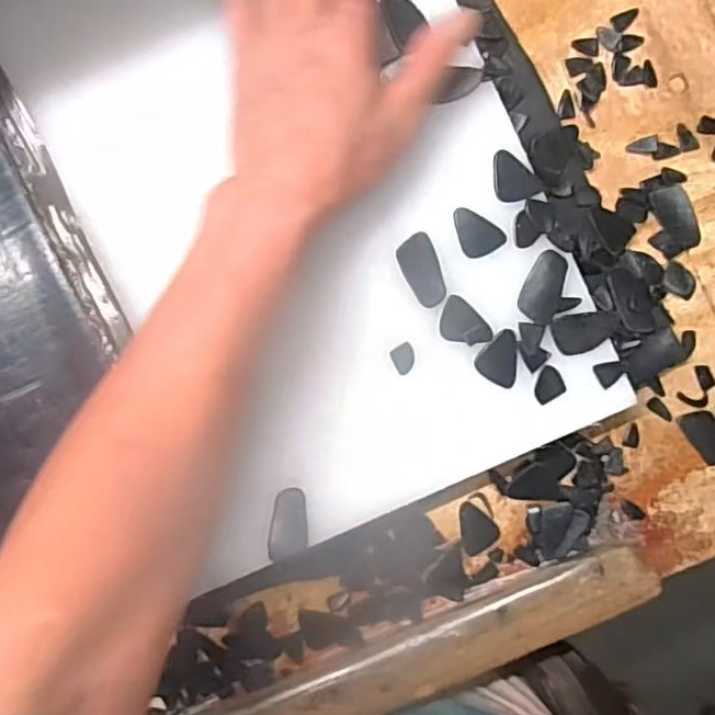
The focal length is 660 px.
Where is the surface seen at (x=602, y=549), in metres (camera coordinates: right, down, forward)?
(0.137, 0.107, 0.377)

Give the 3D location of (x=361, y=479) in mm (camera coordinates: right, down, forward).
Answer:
(2, 66, 362)

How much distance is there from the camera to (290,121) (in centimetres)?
30.8

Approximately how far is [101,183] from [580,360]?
280mm

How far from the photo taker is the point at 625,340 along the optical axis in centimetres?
37.2

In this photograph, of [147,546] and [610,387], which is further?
[610,387]

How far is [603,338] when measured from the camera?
1.175ft

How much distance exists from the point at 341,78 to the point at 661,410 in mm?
258

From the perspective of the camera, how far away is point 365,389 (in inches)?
14.16

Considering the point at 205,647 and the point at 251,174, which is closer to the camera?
the point at 251,174

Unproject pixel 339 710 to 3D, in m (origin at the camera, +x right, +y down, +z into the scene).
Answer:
(-0.010, 0.193, 0.376)

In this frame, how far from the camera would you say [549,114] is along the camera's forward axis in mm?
373

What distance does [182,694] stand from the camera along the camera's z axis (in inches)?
15.89

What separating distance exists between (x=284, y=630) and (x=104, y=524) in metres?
0.177

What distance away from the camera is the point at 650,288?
378mm

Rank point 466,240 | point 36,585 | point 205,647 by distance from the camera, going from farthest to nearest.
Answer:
1. point 205,647
2. point 466,240
3. point 36,585

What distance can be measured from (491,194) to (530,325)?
0.242ft

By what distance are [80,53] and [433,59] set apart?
197 millimetres

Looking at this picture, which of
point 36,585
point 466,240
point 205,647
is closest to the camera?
point 36,585

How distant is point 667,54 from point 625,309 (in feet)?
0.498

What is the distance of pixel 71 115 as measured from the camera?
36.0cm

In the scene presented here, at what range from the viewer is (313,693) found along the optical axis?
1.236 ft
